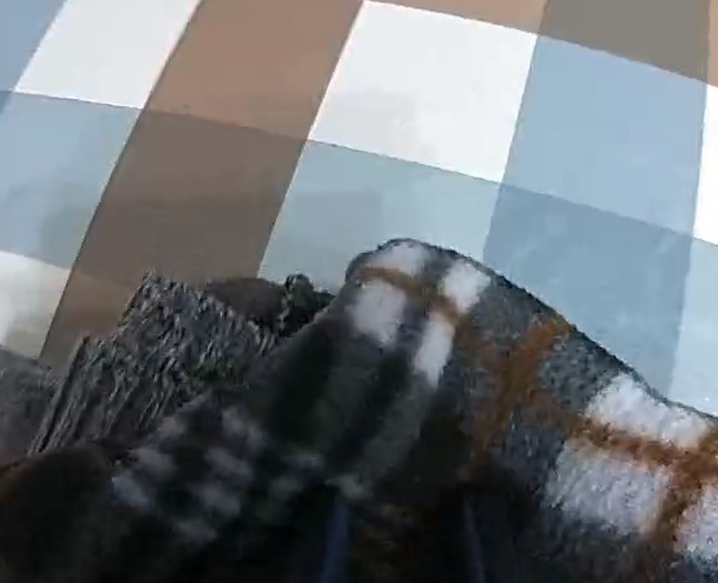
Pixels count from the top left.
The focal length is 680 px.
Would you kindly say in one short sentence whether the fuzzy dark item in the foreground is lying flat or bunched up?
It is bunched up in a loose heap.
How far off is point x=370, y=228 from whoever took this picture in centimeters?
Roughly 20.1 cm
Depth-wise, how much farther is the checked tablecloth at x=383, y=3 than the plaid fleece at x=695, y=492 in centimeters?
Roughly 12.4 cm
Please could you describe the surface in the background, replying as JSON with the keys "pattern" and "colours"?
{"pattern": "large checks", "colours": ["white", "blue", "brown"]}
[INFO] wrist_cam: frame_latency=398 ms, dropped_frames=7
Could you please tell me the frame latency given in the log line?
398 ms
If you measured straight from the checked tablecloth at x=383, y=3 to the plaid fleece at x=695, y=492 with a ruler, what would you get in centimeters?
Roughly 19.1 cm
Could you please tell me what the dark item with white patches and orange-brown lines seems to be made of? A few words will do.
Soft, fuzzy fleece-like fabric
